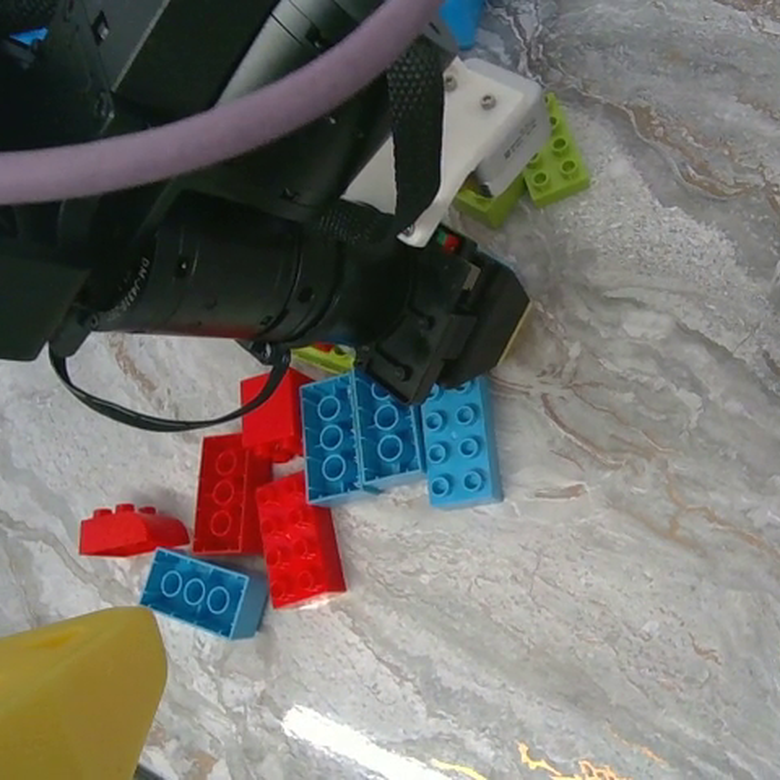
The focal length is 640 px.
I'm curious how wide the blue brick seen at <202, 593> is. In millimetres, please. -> Around 31 millimetres across.
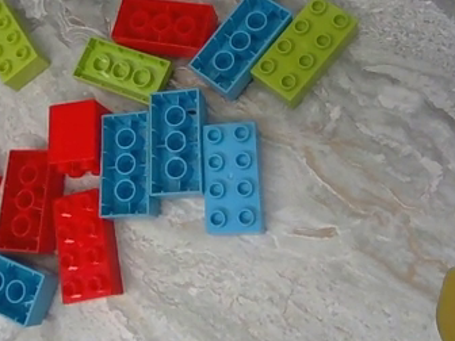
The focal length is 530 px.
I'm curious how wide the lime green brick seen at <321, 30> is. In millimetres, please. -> Around 33 millimetres across.
